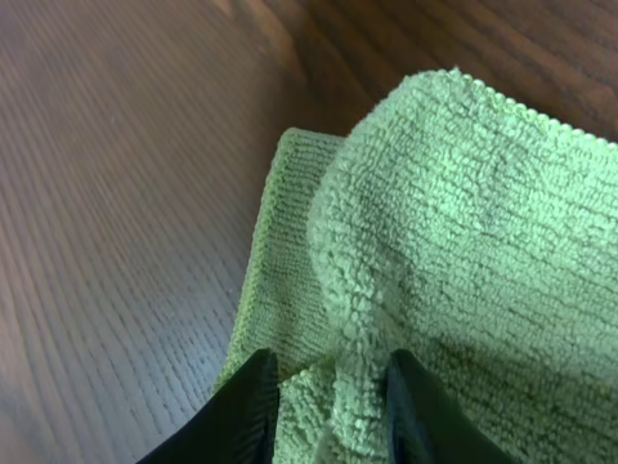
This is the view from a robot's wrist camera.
- What is the depth gap between the gripper fingertips and the green cloth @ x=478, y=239, along the approach direction only in centimetres?
= 3.6
- Which way is the green cloth, left or right of the gripper jaws?
= right
